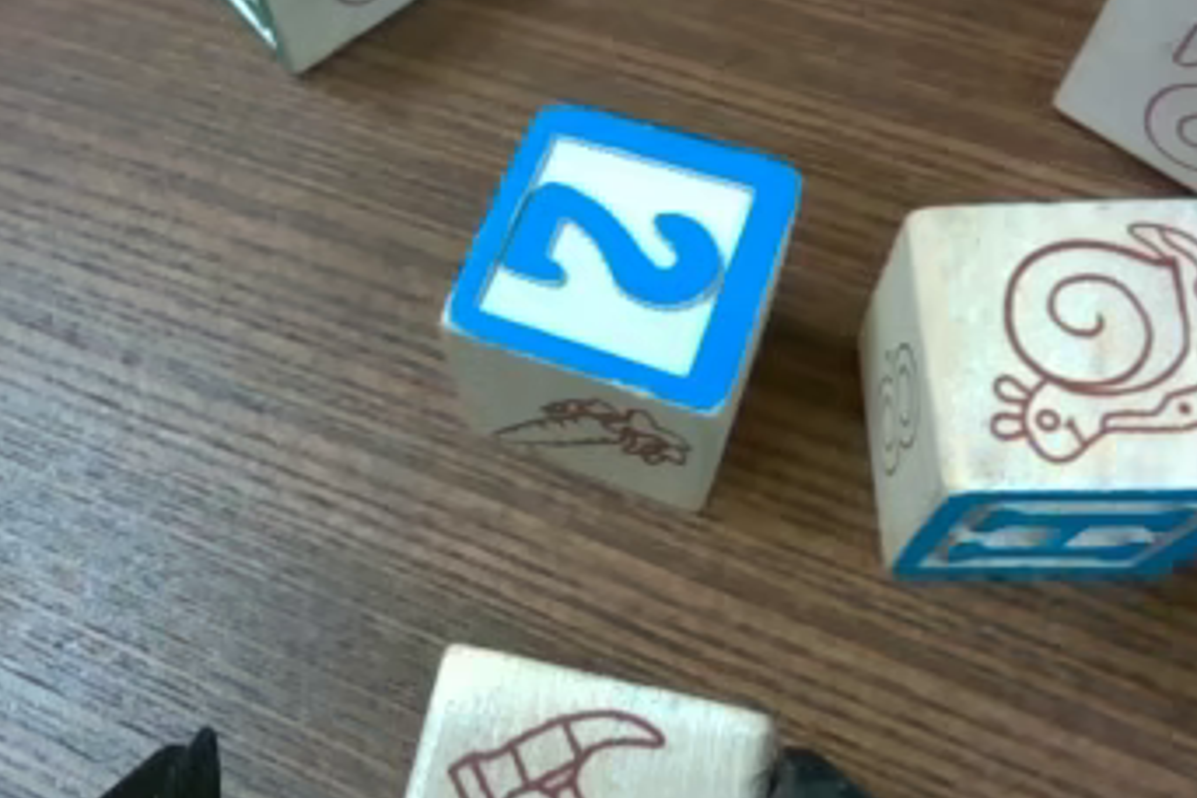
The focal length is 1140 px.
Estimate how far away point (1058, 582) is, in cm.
12.9
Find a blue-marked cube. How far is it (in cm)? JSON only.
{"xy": [614, 288], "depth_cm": 11.6}
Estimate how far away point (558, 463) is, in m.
0.140
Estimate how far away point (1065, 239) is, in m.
0.114
